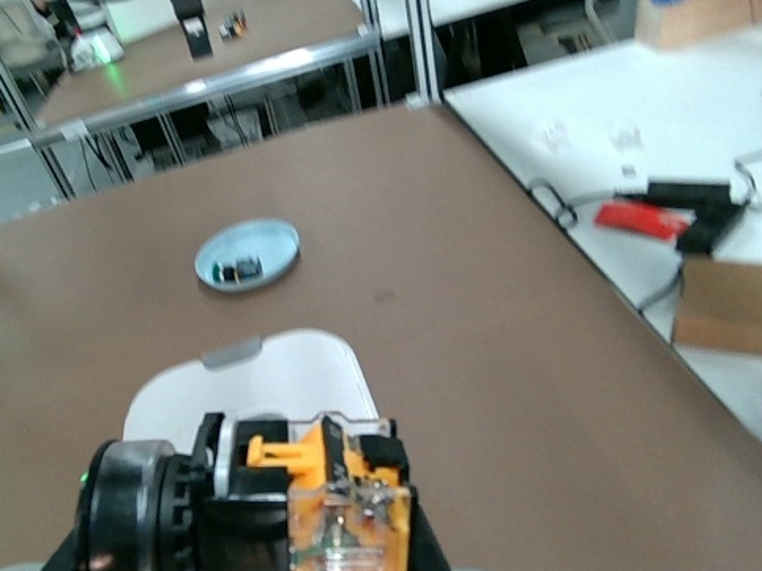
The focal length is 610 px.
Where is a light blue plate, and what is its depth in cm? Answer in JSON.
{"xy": [265, 240], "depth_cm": 108.9}
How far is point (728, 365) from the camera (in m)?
0.677
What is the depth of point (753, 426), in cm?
61.4
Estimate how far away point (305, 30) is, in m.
2.184
